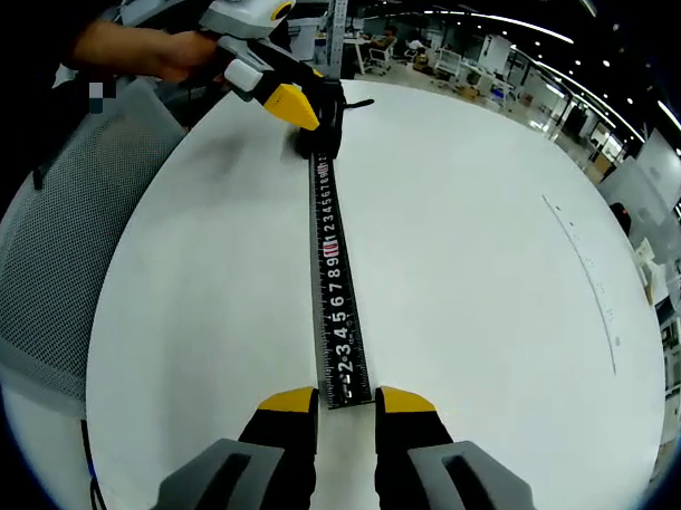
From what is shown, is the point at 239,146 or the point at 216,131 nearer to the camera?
the point at 239,146

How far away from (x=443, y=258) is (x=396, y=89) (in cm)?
48.6

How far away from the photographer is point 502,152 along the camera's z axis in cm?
32.8

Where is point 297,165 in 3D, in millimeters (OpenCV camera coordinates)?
(-45, -93, 231)

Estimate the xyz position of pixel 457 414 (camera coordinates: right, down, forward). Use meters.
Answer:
(0.073, 0.099, 0.110)

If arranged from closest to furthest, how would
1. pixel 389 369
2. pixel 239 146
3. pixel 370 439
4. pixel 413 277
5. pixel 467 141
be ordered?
pixel 370 439
pixel 389 369
pixel 413 277
pixel 239 146
pixel 467 141

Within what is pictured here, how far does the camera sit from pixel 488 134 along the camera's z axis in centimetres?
36.7

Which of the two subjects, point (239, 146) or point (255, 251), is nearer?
point (255, 251)

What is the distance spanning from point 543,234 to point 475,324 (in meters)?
0.185

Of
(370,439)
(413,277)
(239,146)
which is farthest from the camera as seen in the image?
(239,146)

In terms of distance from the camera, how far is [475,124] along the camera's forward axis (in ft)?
1.269

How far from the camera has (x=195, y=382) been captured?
11.1 cm

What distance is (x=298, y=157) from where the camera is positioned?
240mm

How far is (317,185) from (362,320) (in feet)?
0.404

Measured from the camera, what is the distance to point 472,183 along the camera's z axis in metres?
0.244

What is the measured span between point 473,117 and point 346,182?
444 mm

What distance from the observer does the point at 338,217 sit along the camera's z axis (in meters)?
0.179

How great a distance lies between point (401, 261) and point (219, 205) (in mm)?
166

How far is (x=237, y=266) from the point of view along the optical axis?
0.160 m

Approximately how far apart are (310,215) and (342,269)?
2.38 inches

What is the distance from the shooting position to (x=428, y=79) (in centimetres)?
315.7

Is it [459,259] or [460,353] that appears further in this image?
[459,259]

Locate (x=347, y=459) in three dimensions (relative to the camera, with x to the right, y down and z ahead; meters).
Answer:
(0.003, 0.112, 0.094)
